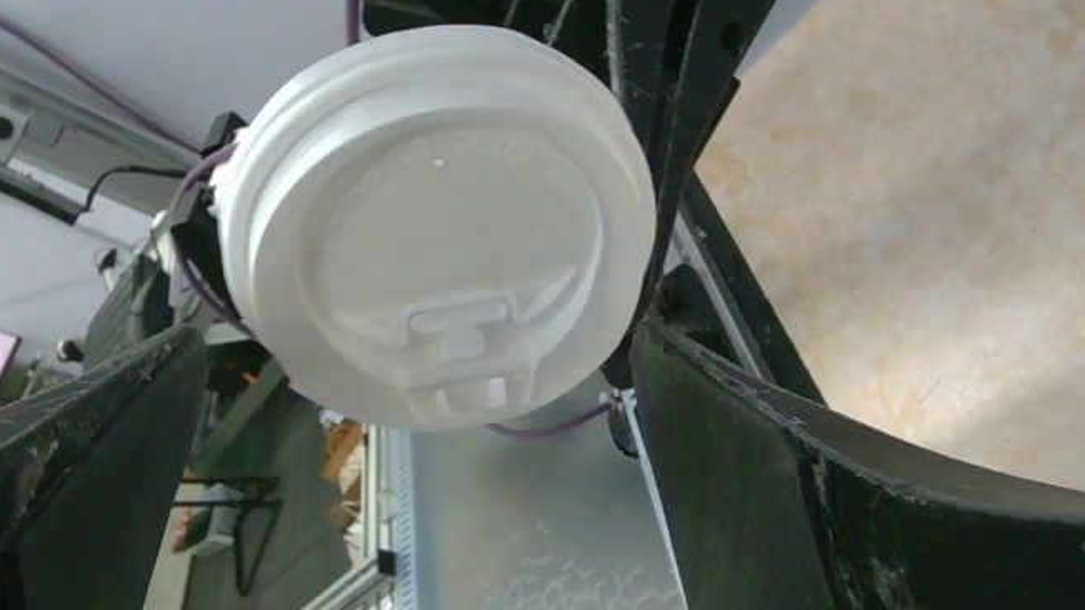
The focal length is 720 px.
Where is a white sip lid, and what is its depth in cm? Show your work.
Pixel: (439, 210)
Edge pixels: (224, 264), (652, 192)
Size in pixels = sqrt((652 - 224)^2 + (264 - 192)^2) = 434 px
Real size: about 8.4 cm
Depth = focal length * real size / size in pixels = 720 * 8.4 / 434 = 13.9 cm
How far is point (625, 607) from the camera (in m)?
0.558
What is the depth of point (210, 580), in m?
3.616
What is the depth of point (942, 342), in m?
0.448
